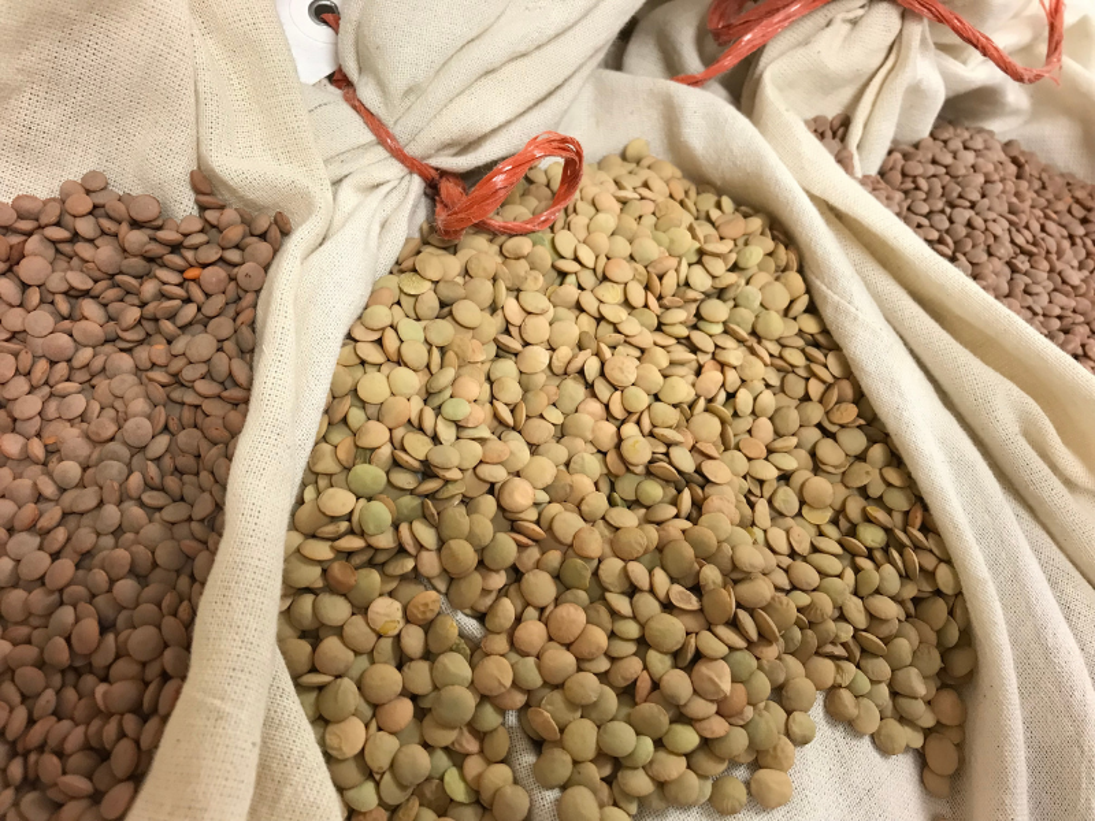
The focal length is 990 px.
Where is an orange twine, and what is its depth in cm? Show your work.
Pixel: (490, 186)
Opposite edges: (331, 80), (561, 208)
Size in pixels = √((561 - 331)² + (208 - 80)²) = 263 px
Physical size ≈ 5.2 cm
Distance from the camera = focal length × physical size / size in pixels = 990 × 5.2 / 263 = 19.6 cm
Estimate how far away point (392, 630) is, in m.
0.17
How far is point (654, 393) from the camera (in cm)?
19.4
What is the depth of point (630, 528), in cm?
18.2
